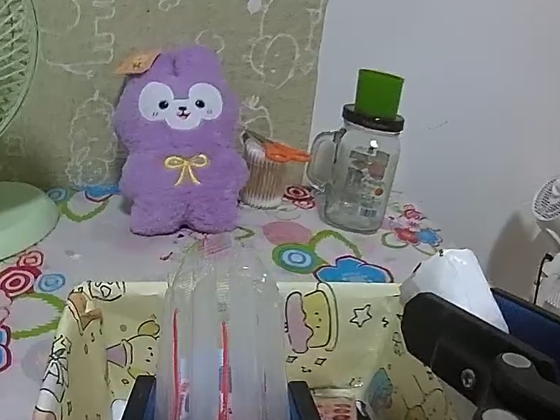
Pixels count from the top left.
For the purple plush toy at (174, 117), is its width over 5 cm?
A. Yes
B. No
A. Yes
